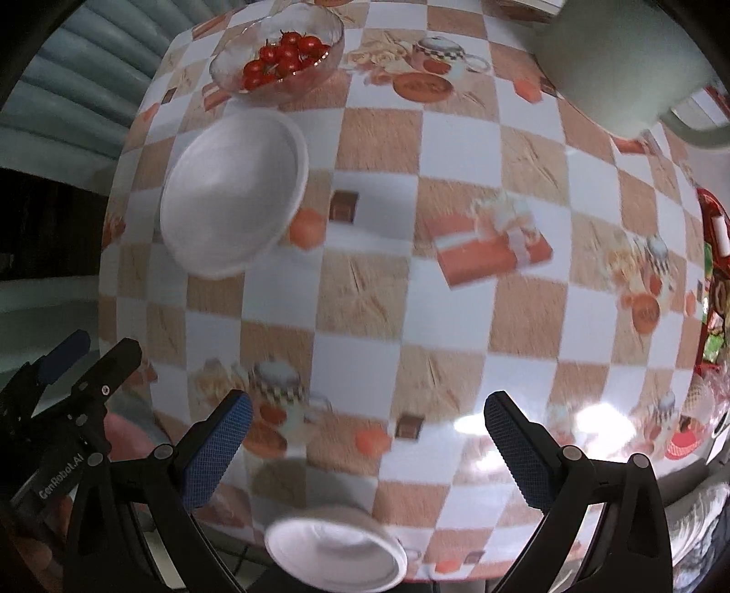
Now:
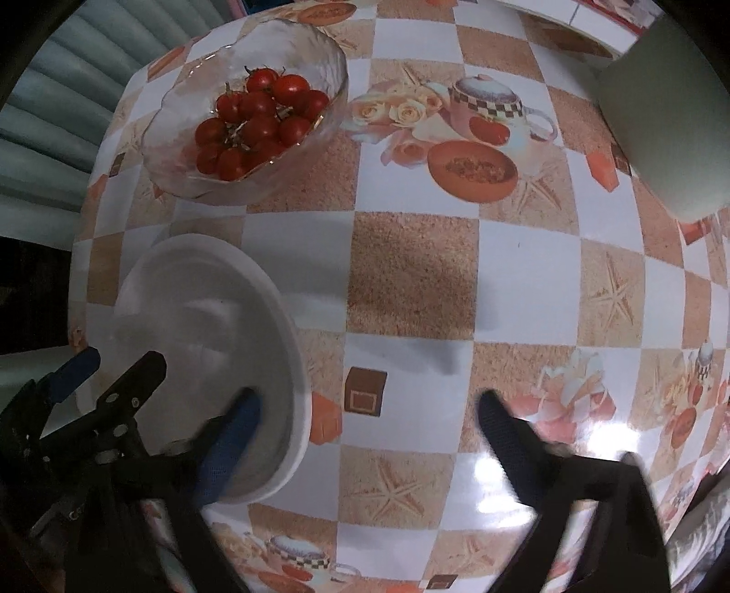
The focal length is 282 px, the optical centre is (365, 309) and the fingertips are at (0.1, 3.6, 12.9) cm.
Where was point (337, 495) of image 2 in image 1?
[316, 299]
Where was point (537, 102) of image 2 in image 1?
[477, 51]
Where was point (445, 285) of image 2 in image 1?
[399, 144]
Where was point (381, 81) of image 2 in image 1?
[368, 41]
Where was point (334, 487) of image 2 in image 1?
[315, 293]
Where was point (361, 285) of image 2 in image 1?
[346, 144]
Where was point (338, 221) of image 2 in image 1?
[334, 112]
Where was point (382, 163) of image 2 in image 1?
[364, 84]
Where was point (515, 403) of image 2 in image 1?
[453, 219]
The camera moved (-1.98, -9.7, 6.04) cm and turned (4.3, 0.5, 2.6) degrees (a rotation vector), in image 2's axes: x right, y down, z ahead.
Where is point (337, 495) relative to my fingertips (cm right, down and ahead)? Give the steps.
Match in image 1: (316, 299)
Lens distortion: too large to triangulate
Depth: about 13.3 cm
Right of the camera: about -1.6 cm
Down from the camera: about 10.5 cm
From the fingertips = (right, down, depth) - fingertips = (-1.6, 10.5, 13.3) - (0.1, 3.6, 12.9) = (-1.7, 6.9, 0.4) cm
Between the fingers? no
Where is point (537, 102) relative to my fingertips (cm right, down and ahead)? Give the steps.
Match in image 1: (477, 51)
Lens distortion: too large to triangulate
Depth: about 11.9 cm
Right of the camera: about 11.2 cm
Down from the camera: about -13.4 cm
From the fingertips = (right, down, depth) - fingertips = (11.2, -13.4, 11.9) - (0.1, 3.6, 12.9) = (11.1, -17.0, -1.0) cm
Between the fingers? no
